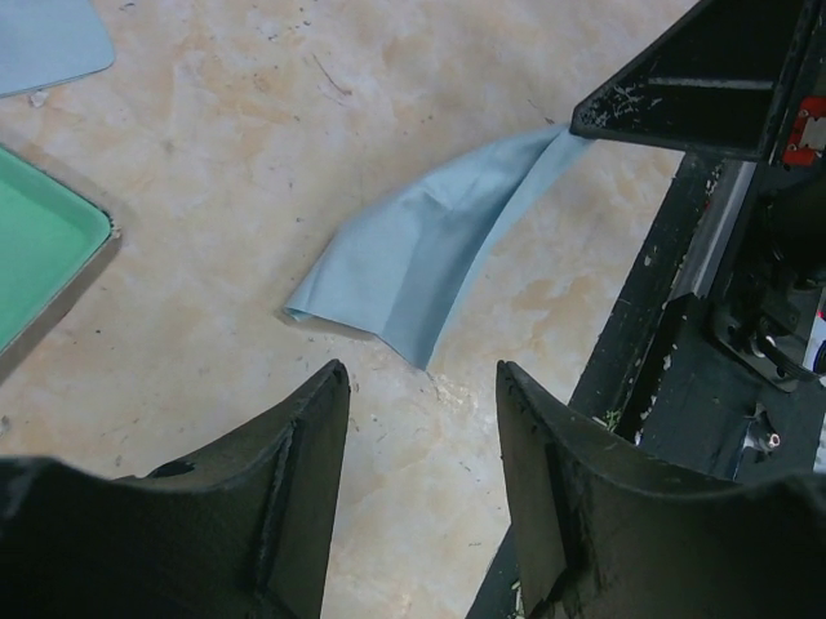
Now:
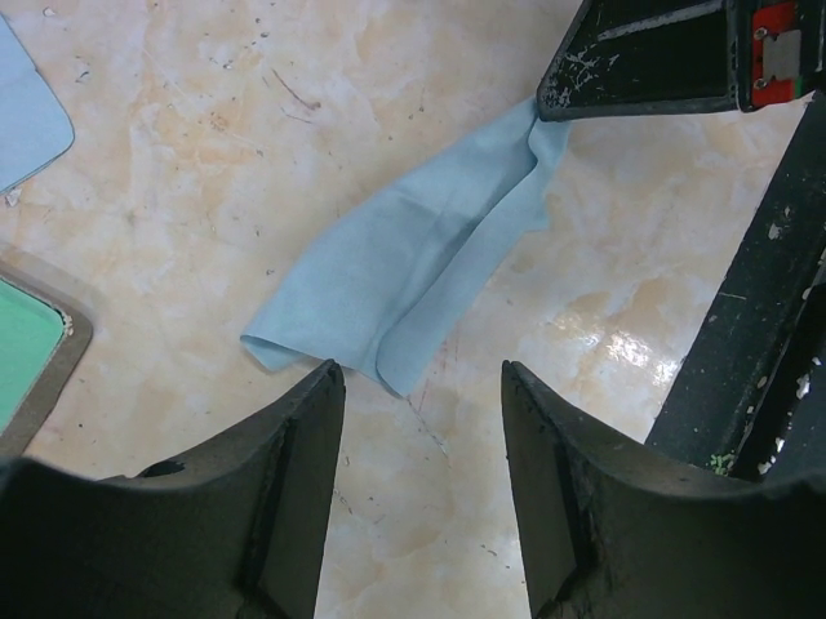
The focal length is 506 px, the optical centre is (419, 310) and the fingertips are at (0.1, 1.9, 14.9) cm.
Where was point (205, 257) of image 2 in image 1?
[241, 196]
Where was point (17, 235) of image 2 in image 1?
[40, 136]
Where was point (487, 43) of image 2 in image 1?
[480, 81]
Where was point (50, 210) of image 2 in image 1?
[81, 121]
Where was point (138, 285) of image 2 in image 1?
[172, 208]
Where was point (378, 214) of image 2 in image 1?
[406, 203]
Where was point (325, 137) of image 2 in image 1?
[354, 119]
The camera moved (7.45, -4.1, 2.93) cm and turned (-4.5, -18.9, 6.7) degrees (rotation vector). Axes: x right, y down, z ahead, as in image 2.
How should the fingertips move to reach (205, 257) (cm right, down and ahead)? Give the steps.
Same point in image 1: (241, 196)
Lens distortion: small
With the camera's turn undone = (241, 196) rotated by (4.5, 18.9, -6.7) degrees = (399, 173)
Disparity in x = 399 - 205 = 194 px
Pixels from centre = 399 - 419 = -20 px
Depth = (focal length * move right - pixels from centre * move ahead) / disparity = (506 * 7.45 - (-20) * 2.93) / 194 = (3769.7 - (-58.6)) / 194 = 3828.3 / 194 = 19.7 cm
Right of the camera = (x - centre x) * depth / focal length = (205 - 419) * 19.7 / 506 = -8.3 cm
Down from the camera = (y - centre y) * depth / focal length = (257 - 310) * 19.7 / 506 = -2.1 cm
Offset = (right, down, depth) - fingertips = (-8.3, -2.1, 19.7) - (0.1, 1.9, 14.9) = (-8.4, -4.0, 4.8) cm
If I closed now, would that point be between the fingertips? no
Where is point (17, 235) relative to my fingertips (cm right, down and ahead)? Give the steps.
Same point in image 1: (40, 136)
Lens distortion: small
With the camera's turn undone = (40, 136) rotated by (4.5, 18.9, -6.7) degrees = (233, 154)
Disparity in x = 233 - 17 = 216 px
Pixels from centre = 233 - 419 = -186 px
Depth = (focal length * move right - pixels from centre * move ahead) / disparity = (506 * 7.45 - (-186) * 2.93) / 216 = (3769.7 - (-544.98)) / 216 = 4314.68 / 216 = 20.0 cm
Right of the camera ≈ -16.1 cm
Down from the camera ≈ -3.0 cm
Offset = (right, down, depth) - fingertips = (-16.1, -3.0, 20.0) - (0.1, 1.9, 14.9) = (-16.2, -4.9, 5.1) cm
If I closed now, would that point be between the fingertips? no
